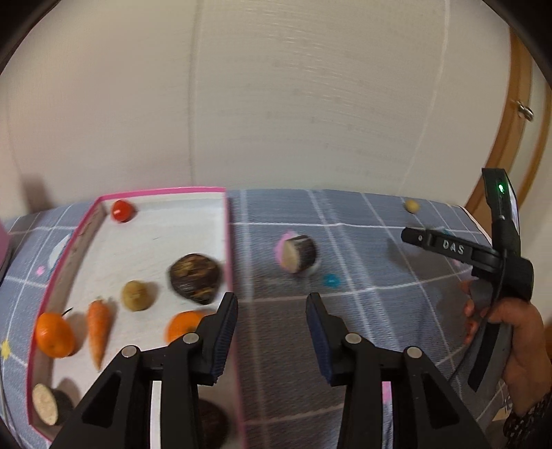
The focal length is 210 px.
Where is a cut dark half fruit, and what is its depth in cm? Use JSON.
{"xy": [297, 253], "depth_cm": 19.1}
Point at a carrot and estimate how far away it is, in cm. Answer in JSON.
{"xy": [98, 328], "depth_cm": 11.9}
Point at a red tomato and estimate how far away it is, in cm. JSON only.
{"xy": [121, 210], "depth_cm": 21.6}
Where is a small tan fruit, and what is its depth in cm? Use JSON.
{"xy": [136, 294], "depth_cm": 14.2}
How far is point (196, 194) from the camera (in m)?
0.25
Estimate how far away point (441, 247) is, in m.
0.15
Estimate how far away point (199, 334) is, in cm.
7.7
